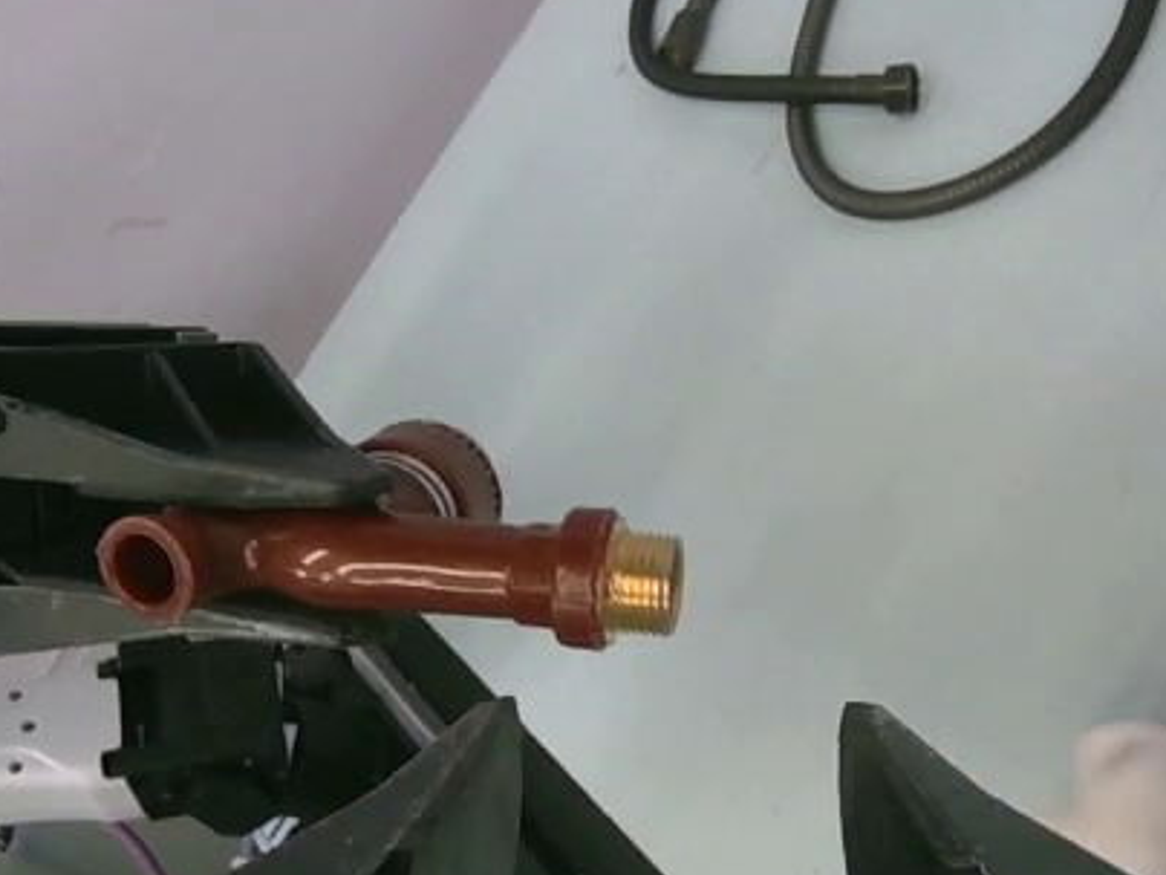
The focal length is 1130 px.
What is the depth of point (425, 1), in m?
0.728
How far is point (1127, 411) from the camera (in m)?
0.456
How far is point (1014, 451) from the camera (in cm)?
47.8
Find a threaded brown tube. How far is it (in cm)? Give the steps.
Pixel: (590, 579)
Opposite edges: (105, 579), (682, 579)
Span in pixels = 682 - 105 = 577 px
Actual span ≈ 11.4 cm
Distance = focal length × actual span / span in pixels = 1130 × 11.4 / 577 = 22.3 cm
